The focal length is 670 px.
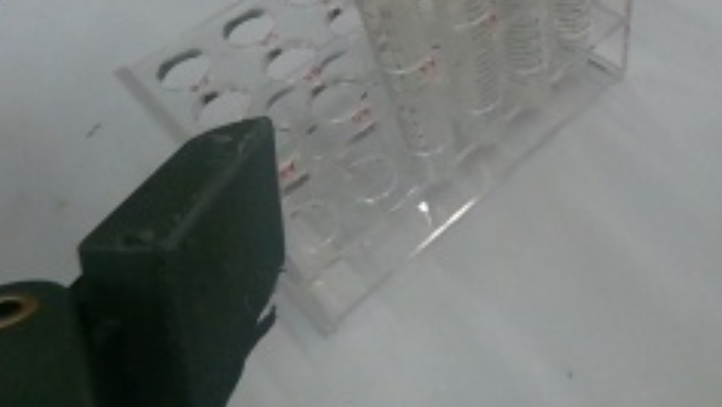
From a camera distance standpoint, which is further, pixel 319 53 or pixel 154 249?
pixel 319 53

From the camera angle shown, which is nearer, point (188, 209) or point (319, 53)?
point (188, 209)

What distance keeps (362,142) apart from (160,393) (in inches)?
4.48

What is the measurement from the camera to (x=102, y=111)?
320 mm

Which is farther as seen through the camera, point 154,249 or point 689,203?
point 689,203

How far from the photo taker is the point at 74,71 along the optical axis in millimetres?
343

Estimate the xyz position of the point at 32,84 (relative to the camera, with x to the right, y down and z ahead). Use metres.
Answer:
(-0.157, -0.058, 0.344)

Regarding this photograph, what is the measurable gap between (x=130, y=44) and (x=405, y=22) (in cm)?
21.2

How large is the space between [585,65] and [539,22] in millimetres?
57

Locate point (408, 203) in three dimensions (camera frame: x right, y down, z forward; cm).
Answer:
(1.7, 0.0, 22.4)

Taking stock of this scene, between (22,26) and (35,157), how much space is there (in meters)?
0.105

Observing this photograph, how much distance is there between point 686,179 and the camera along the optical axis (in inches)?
8.65

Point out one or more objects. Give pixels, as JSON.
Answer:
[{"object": "clear rack", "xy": [273, 87]}]

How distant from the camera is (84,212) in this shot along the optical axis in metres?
0.286

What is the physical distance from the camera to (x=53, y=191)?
298mm

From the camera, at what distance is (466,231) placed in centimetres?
23.2

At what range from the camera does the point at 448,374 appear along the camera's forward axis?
0.205 meters

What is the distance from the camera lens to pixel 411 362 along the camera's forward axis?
0.693ft
